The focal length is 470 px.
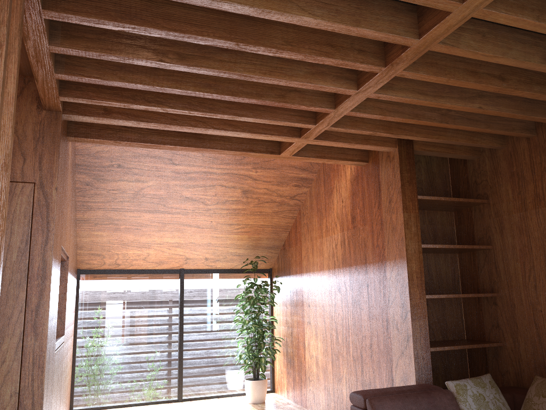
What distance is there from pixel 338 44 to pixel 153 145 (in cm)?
172

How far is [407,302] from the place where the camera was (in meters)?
3.48

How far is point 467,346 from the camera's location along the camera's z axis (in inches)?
140

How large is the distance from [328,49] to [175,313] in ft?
14.2

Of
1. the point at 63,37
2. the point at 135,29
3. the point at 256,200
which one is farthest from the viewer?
the point at 256,200

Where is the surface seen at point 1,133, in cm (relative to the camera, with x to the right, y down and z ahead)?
(-91, -24, 154)

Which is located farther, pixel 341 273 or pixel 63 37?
pixel 341 273

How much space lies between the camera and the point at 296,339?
5.39m

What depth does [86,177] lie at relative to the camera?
4.45 m

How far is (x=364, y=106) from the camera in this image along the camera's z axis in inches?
118

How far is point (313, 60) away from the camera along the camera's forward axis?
229cm

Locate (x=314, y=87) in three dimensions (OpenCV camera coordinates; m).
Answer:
(0.18, -0.66, 2.60)

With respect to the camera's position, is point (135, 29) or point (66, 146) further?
point (66, 146)

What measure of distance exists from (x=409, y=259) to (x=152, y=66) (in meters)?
2.23

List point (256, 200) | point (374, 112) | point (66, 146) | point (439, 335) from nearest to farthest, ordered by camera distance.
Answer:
1. point (374, 112)
2. point (66, 146)
3. point (439, 335)
4. point (256, 200)

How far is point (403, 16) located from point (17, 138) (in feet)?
7.23

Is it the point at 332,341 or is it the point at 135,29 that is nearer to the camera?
the point at 135,29

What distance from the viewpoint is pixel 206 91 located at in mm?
2630

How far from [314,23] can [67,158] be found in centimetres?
219

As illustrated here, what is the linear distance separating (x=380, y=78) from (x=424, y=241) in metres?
2.01

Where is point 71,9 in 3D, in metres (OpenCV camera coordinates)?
(-0.84, -0.79, 1.89)

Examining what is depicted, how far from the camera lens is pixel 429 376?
340cm

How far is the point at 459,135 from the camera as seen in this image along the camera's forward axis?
3.59 m
